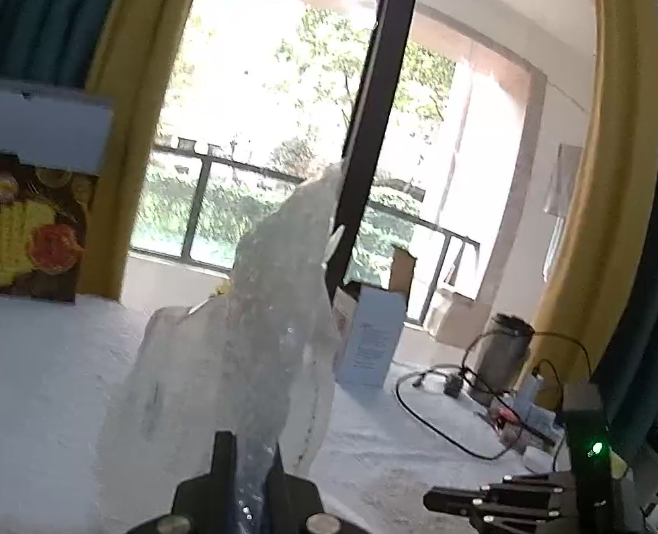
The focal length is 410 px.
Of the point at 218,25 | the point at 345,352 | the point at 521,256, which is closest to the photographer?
the point at 345,352

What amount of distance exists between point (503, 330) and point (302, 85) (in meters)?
2.056

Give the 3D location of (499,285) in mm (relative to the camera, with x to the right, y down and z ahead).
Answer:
(1129, 79, 2567)

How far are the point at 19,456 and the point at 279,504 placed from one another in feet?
0.924

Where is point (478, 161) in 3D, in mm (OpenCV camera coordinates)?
(1086, -773, 2785)

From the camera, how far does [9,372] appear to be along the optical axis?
0.325 m

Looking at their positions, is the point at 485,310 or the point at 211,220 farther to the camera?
the point at 485,310

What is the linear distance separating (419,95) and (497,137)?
610 mm

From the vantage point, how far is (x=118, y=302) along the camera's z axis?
642mm

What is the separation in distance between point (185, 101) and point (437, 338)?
2.139 m

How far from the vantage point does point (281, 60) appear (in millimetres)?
2260

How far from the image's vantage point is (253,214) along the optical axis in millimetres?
2392

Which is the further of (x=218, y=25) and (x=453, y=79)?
(x=453, y=79)

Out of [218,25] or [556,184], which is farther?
[218,25]

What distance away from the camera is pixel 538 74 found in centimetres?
237.3

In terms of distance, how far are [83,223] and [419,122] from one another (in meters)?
2.636

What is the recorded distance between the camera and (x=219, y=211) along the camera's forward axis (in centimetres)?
234.4

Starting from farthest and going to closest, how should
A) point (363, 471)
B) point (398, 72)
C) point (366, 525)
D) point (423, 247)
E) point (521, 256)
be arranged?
1. point (423, 247)
2. point (521, 256)
3. point (398, 72)
4. point (363, 471)
5. point (366, 525)

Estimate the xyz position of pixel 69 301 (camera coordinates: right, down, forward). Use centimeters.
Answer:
(-40.6, 4.3, 56.1)

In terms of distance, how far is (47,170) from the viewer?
49.7 centimetres

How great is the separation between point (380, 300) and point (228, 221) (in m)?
1.889

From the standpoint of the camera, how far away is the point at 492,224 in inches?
100.99

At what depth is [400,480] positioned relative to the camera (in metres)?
0.392
